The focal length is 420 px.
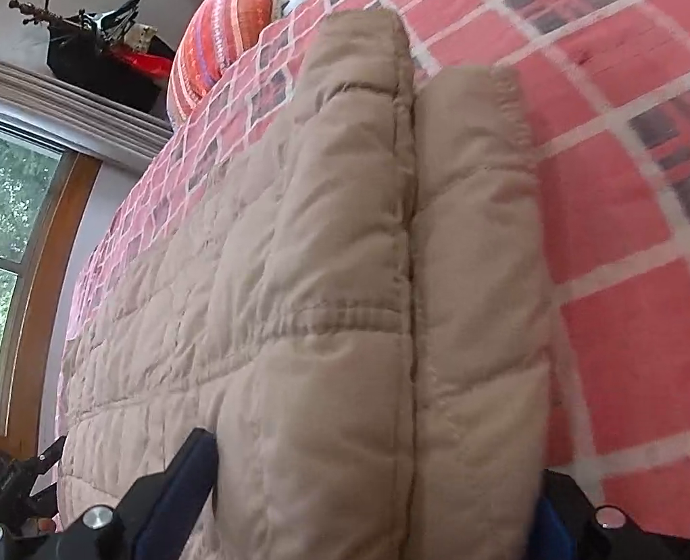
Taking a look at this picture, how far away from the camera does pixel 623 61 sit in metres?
0.108

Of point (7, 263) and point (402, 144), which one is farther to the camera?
point (7, 263)

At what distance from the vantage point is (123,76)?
5.938 feet

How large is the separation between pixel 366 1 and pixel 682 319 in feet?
0.986

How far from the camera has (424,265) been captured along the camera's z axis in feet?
0.318

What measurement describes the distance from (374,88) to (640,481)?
128 millimetres

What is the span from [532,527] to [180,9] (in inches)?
113.01

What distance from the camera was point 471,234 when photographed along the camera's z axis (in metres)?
0.095

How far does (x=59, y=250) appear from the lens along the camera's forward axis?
147.2 centimetres

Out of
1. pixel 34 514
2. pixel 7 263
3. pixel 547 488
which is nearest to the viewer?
pixel 547 488

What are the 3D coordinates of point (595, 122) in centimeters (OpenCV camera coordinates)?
(8.1, -5.4, 11.1)

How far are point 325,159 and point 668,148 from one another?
0.100m

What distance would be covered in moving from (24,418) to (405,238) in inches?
66.24

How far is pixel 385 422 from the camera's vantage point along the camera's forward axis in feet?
0.259

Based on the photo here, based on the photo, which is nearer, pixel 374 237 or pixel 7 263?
pixel 374 237

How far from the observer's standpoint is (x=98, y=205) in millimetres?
1655

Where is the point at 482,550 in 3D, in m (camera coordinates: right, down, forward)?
(0.029, 0.056, 0.070)

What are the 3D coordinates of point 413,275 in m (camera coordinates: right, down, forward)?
(0.016, -0.001, 0.098)

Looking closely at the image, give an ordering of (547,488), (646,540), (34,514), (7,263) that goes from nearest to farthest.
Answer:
1. (646,540)
2. (547,488)
3. (34,514)
4. (7,263)

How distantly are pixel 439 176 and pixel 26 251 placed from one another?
6.460 ft

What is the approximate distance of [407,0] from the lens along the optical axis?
225 millimetres

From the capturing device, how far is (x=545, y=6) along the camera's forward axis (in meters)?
0.142

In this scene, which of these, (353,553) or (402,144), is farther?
(402,144)
